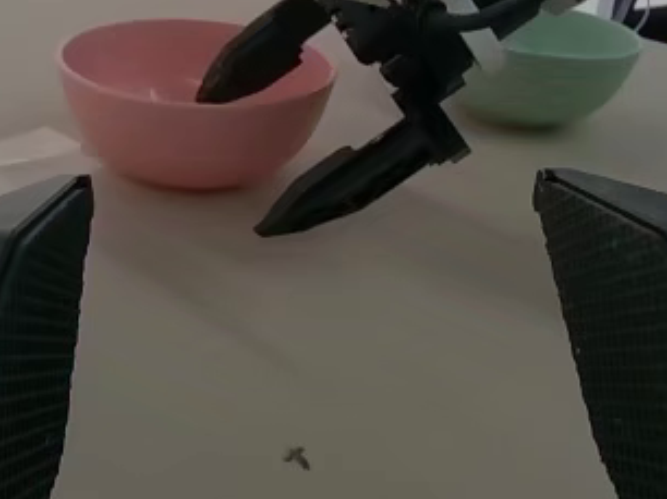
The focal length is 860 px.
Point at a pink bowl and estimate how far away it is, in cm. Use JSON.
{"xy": [134, 77], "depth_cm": 46.0}
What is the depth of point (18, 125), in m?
0.459
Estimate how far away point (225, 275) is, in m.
0.339
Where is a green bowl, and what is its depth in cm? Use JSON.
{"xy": [570, 62], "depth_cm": 47.2}
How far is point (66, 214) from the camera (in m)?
0.093
